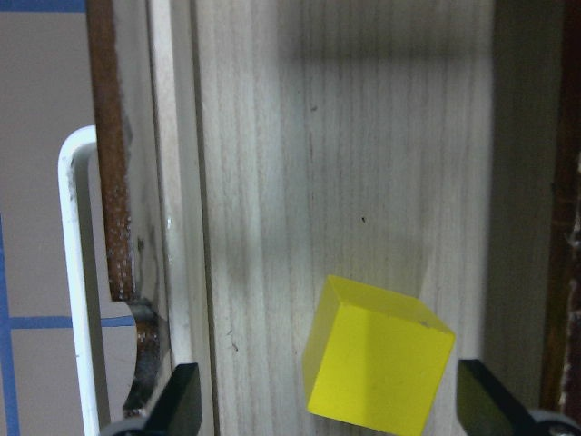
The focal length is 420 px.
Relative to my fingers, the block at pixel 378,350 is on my right.
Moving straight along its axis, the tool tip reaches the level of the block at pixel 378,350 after 0.014 meters.
